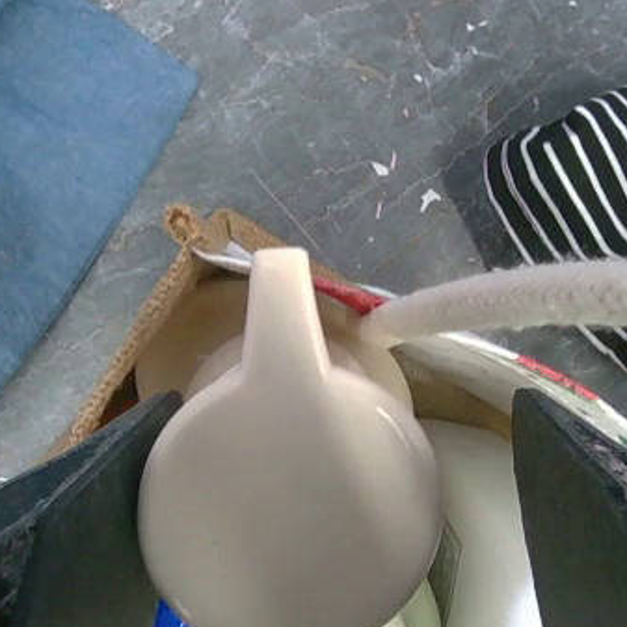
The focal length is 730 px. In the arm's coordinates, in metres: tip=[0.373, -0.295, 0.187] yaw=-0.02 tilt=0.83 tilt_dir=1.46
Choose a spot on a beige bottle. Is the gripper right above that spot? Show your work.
Beige bottle: pixel (291, 506)
Going straight down, the gripper lands at: (346, 403)
Offset right in the image ≈ -0.011 m
Offset up in the image ≈ -0.009 m
Image right, in the arm's axes = (cos(yaw), sin(yaw)) = (cos(-0.02), sin(-0.02)) = (1.000, -0.020)
Image up, in the arm's axes = (-sin(yaw), cos(yaw)) = (0.020, 1.000)
Move = offset right × image right + offset up × image up = -0.011 × (1.000, -0.020) + (-0.009) × (0.020, 1.000) = (-0.011, -0.009) m
New position = tip + move = (0.373, -0.295) + (-0.011, -0.009) = (0.362, -0.304) m
Length of the move = √((-0.011)² + (-0.009)²) = 0.014 m
Lined up (within 0.02 m)? 0.014 < 0.02, so yes
